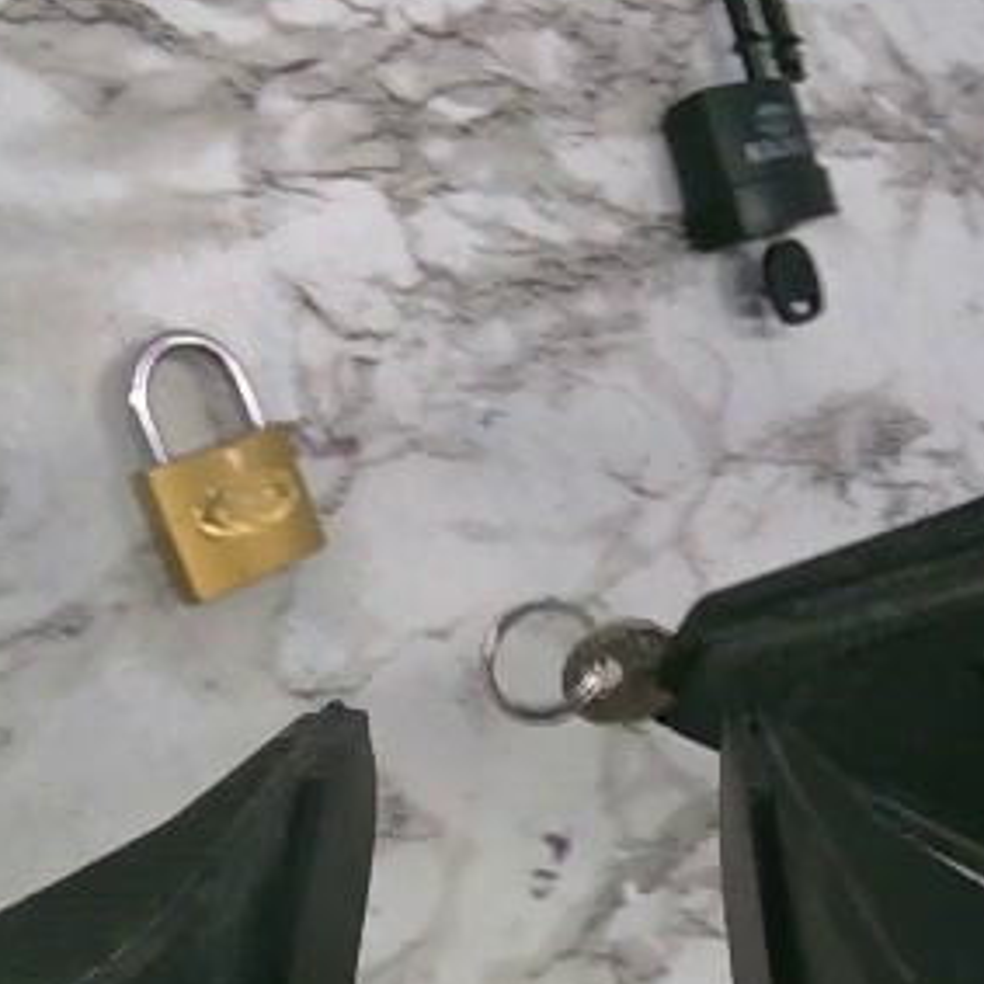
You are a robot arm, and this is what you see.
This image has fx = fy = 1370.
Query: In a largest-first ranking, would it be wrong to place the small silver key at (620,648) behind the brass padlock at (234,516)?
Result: no
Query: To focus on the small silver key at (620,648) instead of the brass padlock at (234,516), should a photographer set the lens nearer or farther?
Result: nearer
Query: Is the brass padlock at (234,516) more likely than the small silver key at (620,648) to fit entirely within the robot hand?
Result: no
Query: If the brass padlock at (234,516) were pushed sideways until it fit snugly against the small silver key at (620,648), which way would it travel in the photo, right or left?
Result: right
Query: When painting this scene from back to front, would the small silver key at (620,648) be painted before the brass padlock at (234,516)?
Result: no
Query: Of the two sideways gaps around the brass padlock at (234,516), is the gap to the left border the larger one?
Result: no
